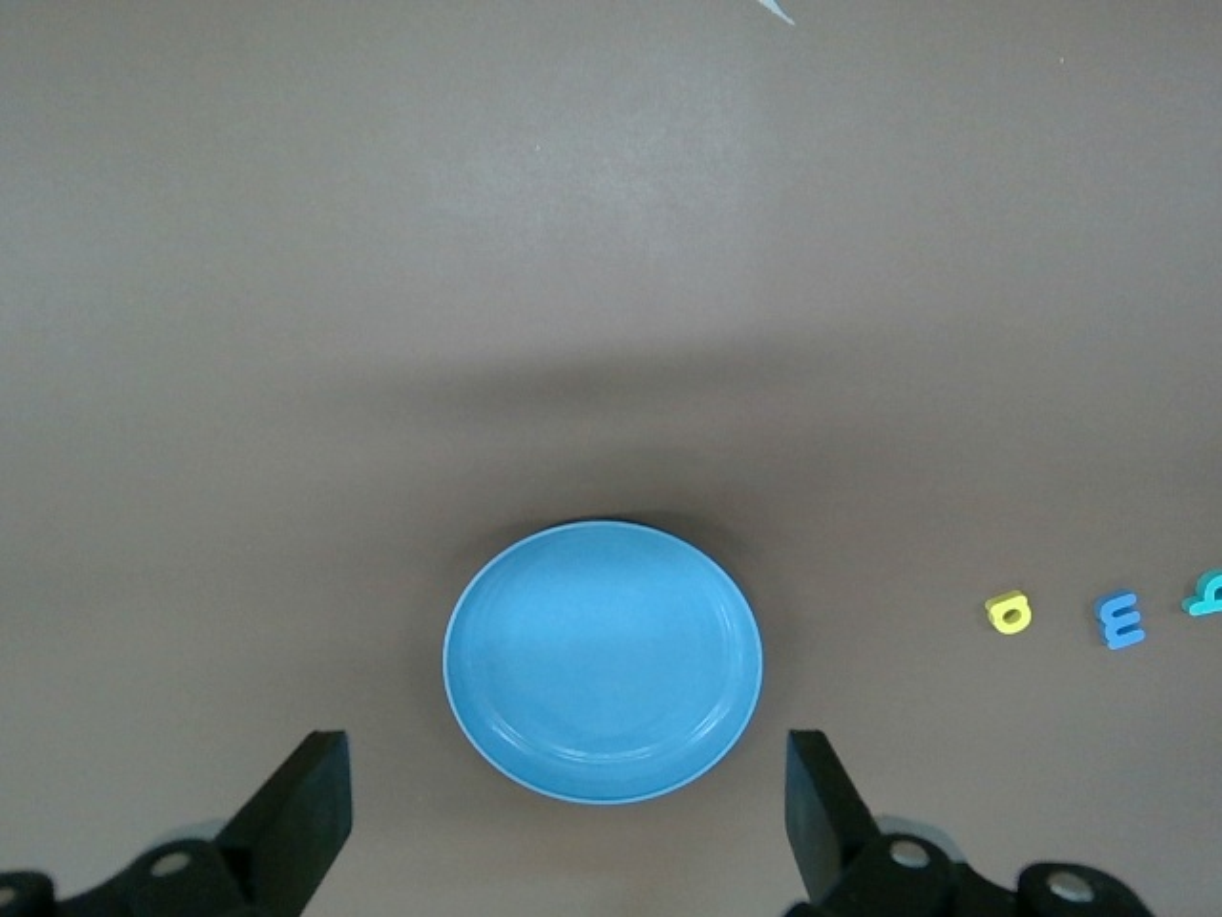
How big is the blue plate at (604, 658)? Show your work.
Physical size ≈ 19.7 cm
Edges: (443, 662), (760, 662)
Size in pixels = 760 − 443 = 317 px
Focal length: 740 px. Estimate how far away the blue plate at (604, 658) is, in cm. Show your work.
Distance from the camera = focal length × physical size ÷ size in pixels = 740 × 19.7 ÷ 317 = 46.0 cm
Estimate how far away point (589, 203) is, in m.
0.41
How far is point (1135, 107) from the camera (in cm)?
39.7
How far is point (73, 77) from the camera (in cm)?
39.3
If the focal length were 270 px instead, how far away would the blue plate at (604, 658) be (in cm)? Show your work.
Distance from the camera = focal length × physical size ÷ size in pixels = 270 × 19.7 ÷ 317 = 16.8 cm
